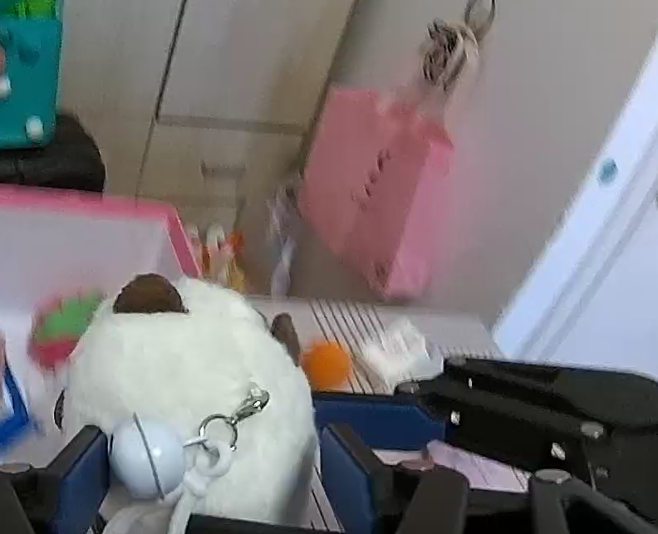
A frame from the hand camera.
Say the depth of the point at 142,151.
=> It's 1.162 metres away.
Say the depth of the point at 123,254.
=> It's 0.415 metres away.
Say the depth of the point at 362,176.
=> It's 1.050 metres away.
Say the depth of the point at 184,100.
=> It's 1.138 metres away.
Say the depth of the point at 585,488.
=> It's 0.095 metres away.
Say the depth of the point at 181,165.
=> It's 1.230 metres away.
